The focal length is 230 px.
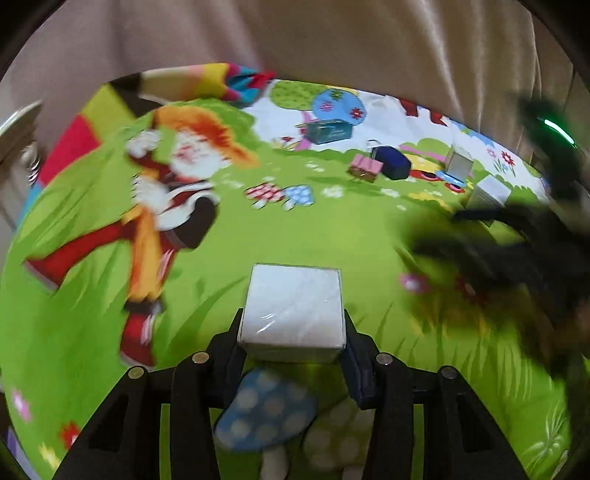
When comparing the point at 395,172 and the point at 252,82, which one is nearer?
the point at 395,172

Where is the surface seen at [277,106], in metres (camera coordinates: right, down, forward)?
(-0.024, -0.265, 0.345)

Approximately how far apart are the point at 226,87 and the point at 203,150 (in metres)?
0.145

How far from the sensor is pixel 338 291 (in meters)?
0.099

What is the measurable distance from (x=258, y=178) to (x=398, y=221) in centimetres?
14.4

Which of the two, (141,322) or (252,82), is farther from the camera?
(252,82)

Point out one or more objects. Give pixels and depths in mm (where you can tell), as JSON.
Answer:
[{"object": "pink binder clip", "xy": [365, 168], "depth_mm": 220}, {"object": "green cartoon mat", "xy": [92, 332]}, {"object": "dark blue box", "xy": [393, 163], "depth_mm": 218}, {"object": "white box", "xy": [293, 308], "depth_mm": 92}, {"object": "beige curtain", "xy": [295, 37]}, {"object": "teal box", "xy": [328, 131], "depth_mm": 282}]

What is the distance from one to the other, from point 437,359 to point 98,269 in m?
0.219

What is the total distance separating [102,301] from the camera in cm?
10.3

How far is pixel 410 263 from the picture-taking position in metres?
0.155

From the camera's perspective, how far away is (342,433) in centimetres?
8.5

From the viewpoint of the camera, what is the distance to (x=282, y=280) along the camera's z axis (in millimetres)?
101

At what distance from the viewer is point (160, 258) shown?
0.141 m

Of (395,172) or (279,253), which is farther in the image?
(395,172)

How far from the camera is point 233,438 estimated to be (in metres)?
0.083

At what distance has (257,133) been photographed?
0.286m

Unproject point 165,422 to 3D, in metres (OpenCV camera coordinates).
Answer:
(-0.066, 0.087, 0.081)

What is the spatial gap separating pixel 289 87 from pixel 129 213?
1.199 feet
